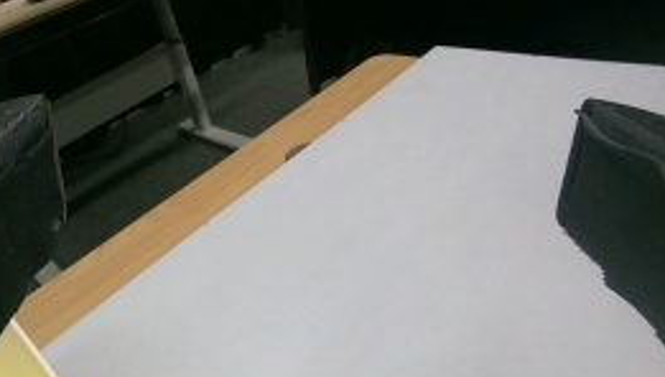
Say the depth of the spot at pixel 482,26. 1.24 metres
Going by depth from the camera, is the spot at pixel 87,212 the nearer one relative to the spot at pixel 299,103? Yes
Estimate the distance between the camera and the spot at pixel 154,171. 1.91 metres
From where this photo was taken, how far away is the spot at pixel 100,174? 1.95 metres
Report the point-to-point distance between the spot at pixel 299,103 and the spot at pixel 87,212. 0.85 metres
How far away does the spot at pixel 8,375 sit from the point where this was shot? 0.27 metres
